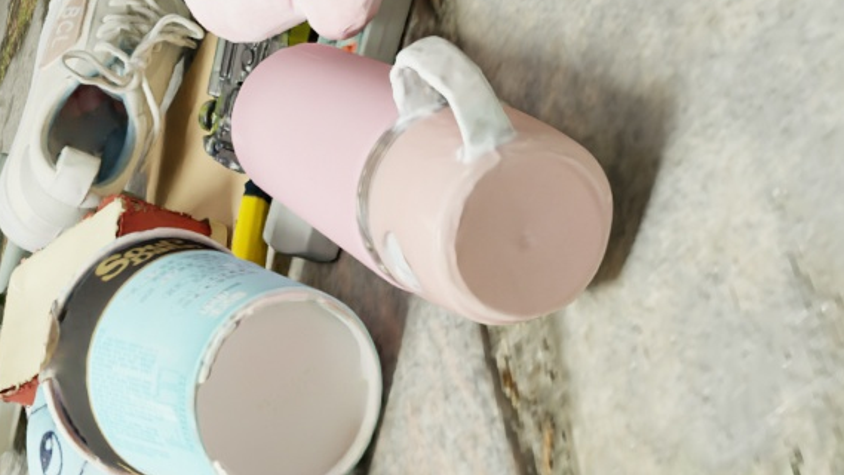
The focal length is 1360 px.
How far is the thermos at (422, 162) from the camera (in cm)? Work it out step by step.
Edge pixels: (266, 57), (583, 292)
True size parallel to the image plane ≈ 13.2 cm
Size in pixels = √((583 - 266)² + (292 - 57)²) = 395 px
Distance = focal length · true size / size in pixels = 1360 · 13.2 / 395 = 45.4 cm
